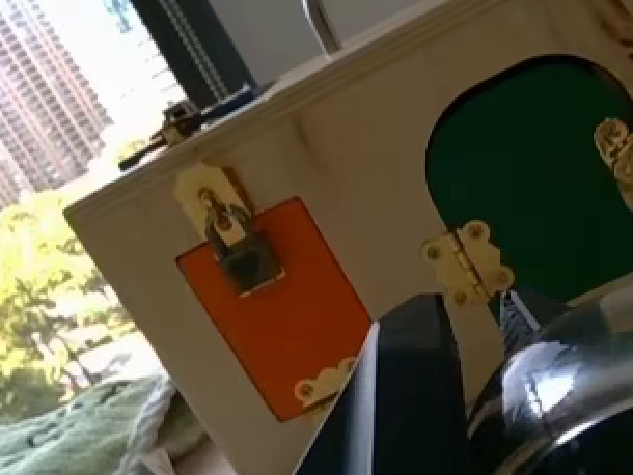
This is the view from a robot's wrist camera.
Prompt: Tell which is farther away: the spot at pixel column 299, row 378 or the spot at pixel column 173, row 36.
Response: the spot at pixel column 173, row 36

Prompt: Distance, the spot at pixel column 380, row 235 to the spot at pixel column 532, row 285 in cm?
Response: 5.3cm

Prompt: How far from the camera would you say the spot at pixel column 565, row 266 is in cm?
Response: 26.3cm

Prompt: Depth of the spot at pixel column 380, row 235 from the viewer in cm?
Response: 26.3cm

